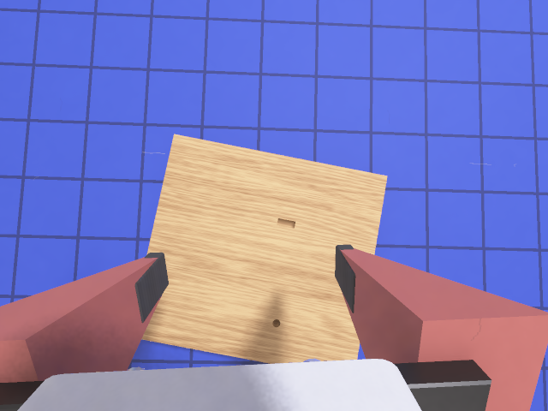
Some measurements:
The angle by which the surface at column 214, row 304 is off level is 0 deg.
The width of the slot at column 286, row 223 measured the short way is 0.2 inches.
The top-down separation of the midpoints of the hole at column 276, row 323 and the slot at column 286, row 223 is 3.0 inches.
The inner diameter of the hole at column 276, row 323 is 0.2 inches.
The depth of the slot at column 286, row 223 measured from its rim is 0.2 inches.
